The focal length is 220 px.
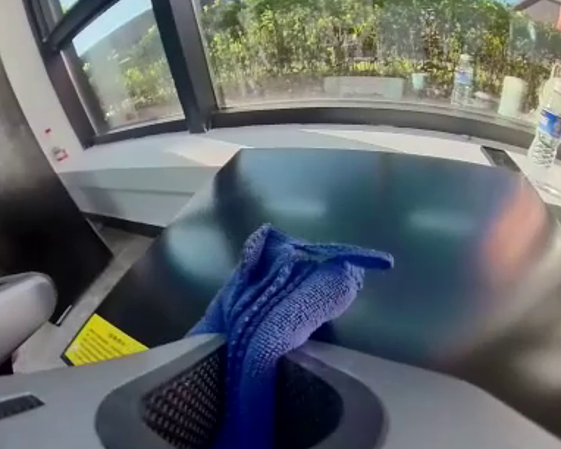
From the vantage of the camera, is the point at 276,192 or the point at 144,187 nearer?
the point at 276,192

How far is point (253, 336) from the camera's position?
83 millimetres

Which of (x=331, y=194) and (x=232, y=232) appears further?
(x=331, y=194)

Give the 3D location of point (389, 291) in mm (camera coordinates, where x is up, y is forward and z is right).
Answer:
(-47, 152, 79)

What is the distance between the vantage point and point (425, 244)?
178 millimetres

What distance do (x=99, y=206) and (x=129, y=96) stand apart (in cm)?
59.2

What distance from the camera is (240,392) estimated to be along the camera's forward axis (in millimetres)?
77

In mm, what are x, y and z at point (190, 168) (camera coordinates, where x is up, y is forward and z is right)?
(156, 562, -242)

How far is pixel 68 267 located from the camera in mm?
659

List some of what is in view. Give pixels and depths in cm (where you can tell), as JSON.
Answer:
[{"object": "window sill", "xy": [357, 140]}, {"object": "cloth", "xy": [278, 303], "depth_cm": 9.0}]

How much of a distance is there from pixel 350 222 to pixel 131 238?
1.11 m

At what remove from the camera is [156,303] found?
6.09 inches

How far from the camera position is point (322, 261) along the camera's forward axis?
101 mm

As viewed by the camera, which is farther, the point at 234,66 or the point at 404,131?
the point at 234,66

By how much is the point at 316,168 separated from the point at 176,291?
0.21 metres

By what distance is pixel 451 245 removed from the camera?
6.85 inches

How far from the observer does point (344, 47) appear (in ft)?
1.92

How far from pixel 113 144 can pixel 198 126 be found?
0.58 meters
